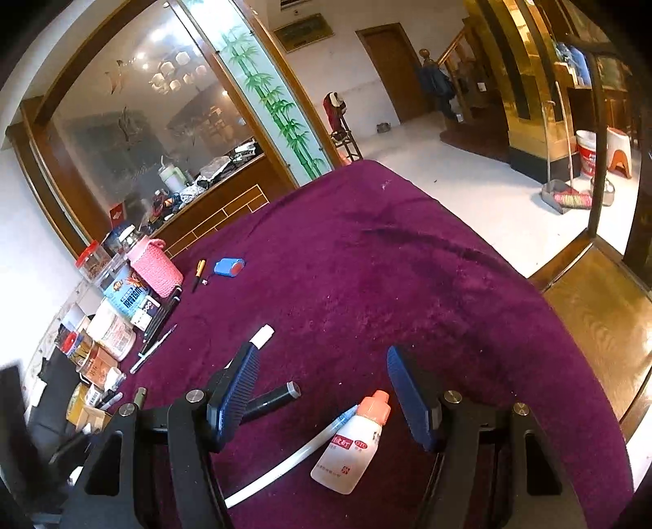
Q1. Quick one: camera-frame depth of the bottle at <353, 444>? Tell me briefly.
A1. About 118 millimeters.

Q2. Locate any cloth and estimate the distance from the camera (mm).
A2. <408, 285>, 221 millimeters

